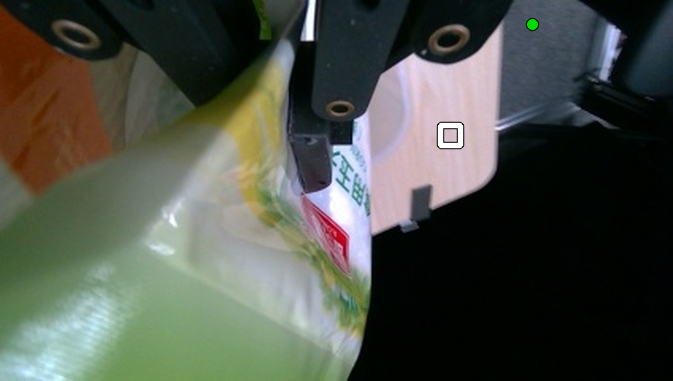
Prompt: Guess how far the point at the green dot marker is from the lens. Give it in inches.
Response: 39.6

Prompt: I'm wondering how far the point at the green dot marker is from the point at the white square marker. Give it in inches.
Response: 37.2

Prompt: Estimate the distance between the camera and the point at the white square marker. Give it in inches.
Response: 12.3

